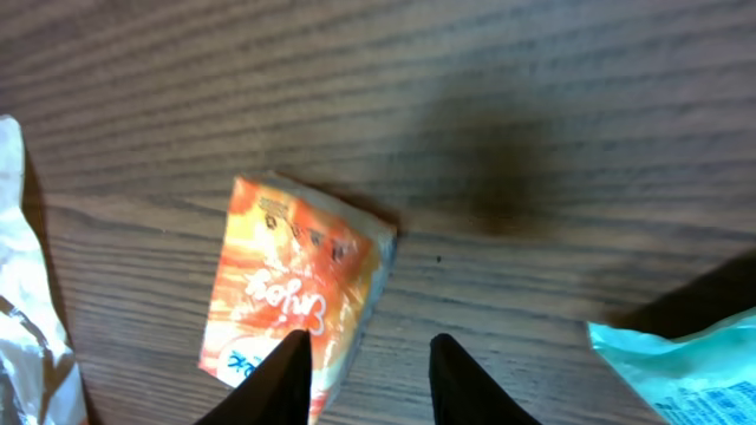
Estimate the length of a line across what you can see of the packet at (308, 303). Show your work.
True size ≈ 5.3 cm
Edges: (218, 265), (364, 327)
Apparent size = sqrt((364 - 218)^2 + (327 - 265)^2) = 159 px
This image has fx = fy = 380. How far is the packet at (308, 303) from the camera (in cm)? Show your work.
Distance from the camera = focal length * true size / apparent size = 380 * 5.3 / 159 = 12.7 cm
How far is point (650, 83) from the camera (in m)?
0.106
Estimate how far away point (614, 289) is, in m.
0.119
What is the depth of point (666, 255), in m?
0.113
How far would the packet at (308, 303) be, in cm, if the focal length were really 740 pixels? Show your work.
Distance from the camera = focal length * true size / apparent size = 740 * 5.3 / 159 = 24.7 cm
